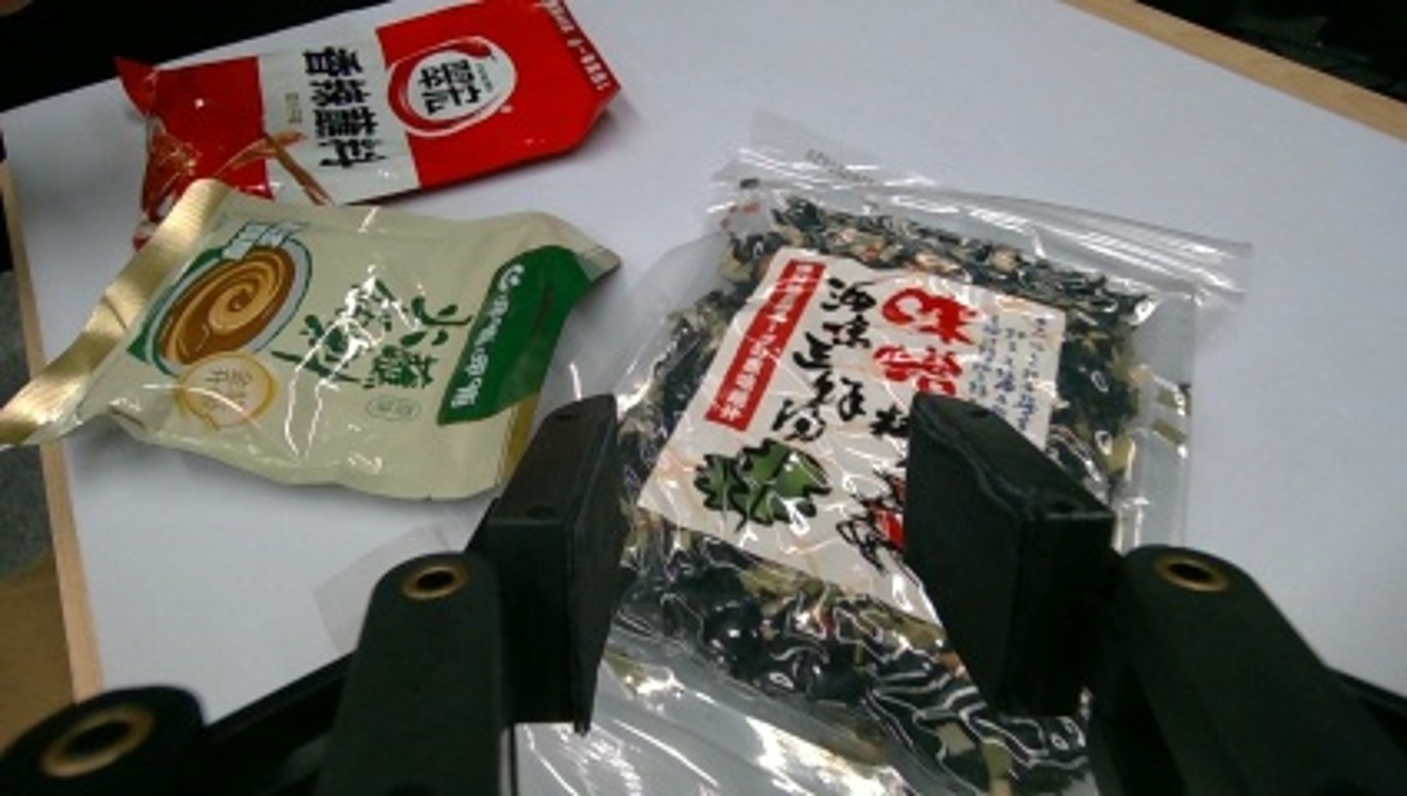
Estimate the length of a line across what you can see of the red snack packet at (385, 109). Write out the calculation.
Physical size ≈ 20.1 cm
Endpoints: (149, 149), (610, 73)
Size in the image = √((610 − 149)² + (149 − 73)²) = 467 px
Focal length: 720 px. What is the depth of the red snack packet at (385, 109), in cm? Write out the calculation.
Distance = focal length × physical size / size in the image = 720 × 20.1 / 467 = 31.0 cm
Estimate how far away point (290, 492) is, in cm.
22.3
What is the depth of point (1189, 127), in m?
0.323
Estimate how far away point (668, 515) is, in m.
0.192
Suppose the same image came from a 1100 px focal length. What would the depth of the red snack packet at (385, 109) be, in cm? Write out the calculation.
Distance = focal length × physical size / size in the image = 1100 × 20.1 / 467 = 47.3 cm
